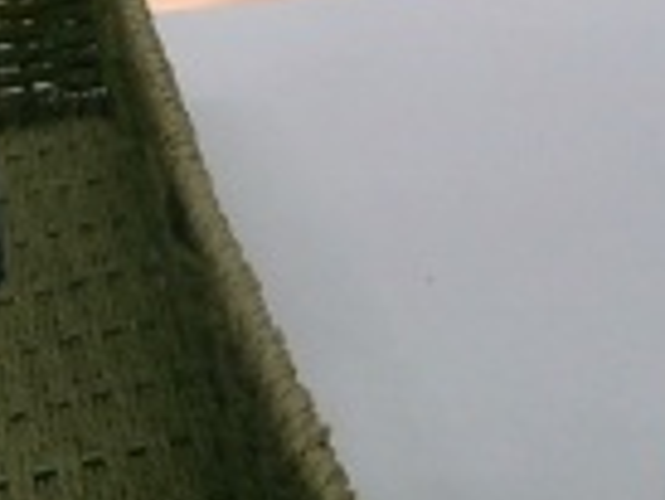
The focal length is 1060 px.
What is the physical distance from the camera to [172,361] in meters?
0.311

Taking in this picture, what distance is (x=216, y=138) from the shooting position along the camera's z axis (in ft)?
1.337

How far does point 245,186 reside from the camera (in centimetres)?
38.3

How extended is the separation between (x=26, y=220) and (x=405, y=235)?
0.128 meters

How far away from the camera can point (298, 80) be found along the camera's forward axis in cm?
44.5

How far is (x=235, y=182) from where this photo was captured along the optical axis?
385mm

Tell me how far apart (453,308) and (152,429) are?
0.327 ft

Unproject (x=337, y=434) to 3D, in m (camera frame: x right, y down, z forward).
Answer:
(0.002, 0.050, 0.292)

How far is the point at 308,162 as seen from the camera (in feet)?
1.300

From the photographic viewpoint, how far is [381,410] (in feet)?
0.980

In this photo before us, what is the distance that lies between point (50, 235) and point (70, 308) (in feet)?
0.131

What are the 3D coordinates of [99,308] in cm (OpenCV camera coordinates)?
(-7.0, 1.7, 33.0)

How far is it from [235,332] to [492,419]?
6.22 inches

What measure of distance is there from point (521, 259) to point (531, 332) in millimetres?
35

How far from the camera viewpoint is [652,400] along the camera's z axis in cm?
30.1

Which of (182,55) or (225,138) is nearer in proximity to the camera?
(225,138)

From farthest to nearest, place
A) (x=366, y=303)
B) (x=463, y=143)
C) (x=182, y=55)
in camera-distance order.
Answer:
(x=182, y=55) → (x=463, y=143) → (x=366, y=303)

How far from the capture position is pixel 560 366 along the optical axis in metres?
0.313

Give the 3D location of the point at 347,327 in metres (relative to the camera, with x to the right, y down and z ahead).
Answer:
(0.005, 0.023, 0.325)

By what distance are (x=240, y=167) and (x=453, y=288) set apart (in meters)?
0.099

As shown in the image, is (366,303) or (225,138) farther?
(225,138)

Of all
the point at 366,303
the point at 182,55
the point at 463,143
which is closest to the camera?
the point at 366,303
